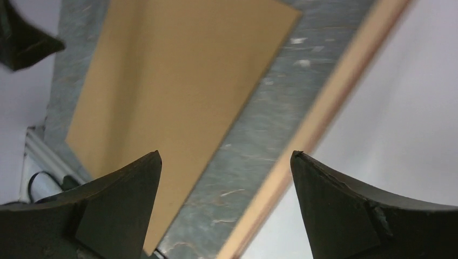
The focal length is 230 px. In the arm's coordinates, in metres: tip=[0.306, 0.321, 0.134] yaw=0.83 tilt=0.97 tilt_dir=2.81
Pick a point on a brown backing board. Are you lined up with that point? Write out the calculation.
Brown backing board: pixel (386, 10)
Going straight down, the gripper lands at: (282, 142)
Gap right in the picture ≈ 0.091 m
Gap up in the picture ≈ 0.111 m
Picture right, in the arm's axes = (cos(yaw), sin(yaw)) = (cos(0.83), sin(0.83)) = (0.675, 0.738)
Picture up, in the arm's axes = (-sin(yaw), cos(yaw)) = (-0.738, 0.675)
Move = gap right × picture right + gap up × picture up = 0.091 × (0.675, 0.738) + 0.111 × (-0.738, 0.675) = (-0.020, 0.142) m
New position = tip + move = (0.306, 0.321) + (-0.020, 0.142) = (0.286, 0.463) m
Distance to move = √((-0.020)² + 0.142²) = 0.143 m
Lined up (within 0.02 m)? 0.143 ≥ 0.02, so no
